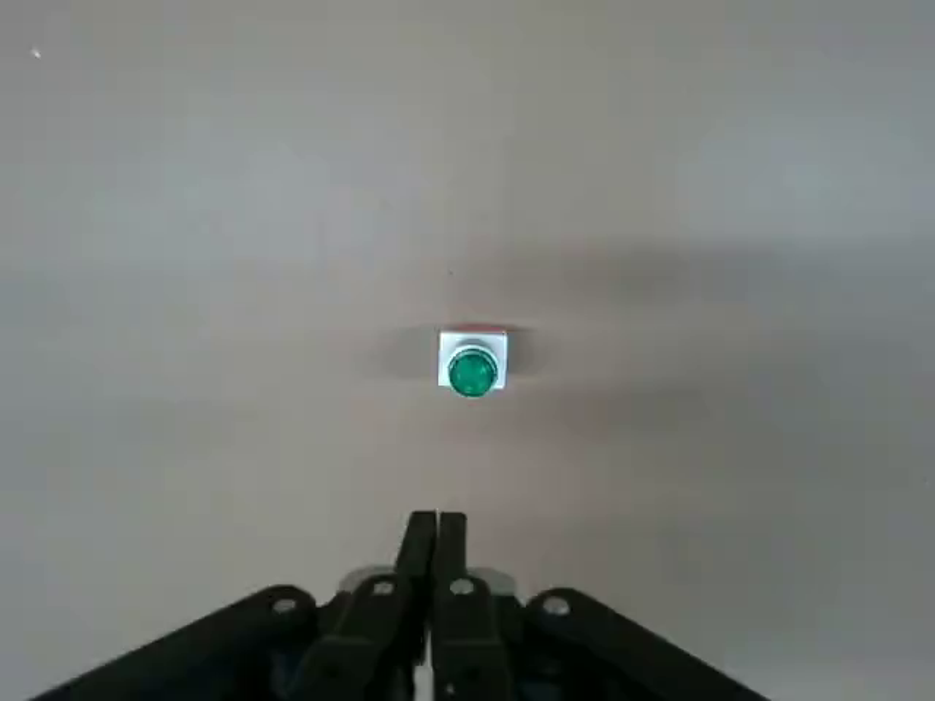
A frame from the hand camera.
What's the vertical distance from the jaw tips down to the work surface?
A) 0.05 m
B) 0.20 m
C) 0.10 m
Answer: B
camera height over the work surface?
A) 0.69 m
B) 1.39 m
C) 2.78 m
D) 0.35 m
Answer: D
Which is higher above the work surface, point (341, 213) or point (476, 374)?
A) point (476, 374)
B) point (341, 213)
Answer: A
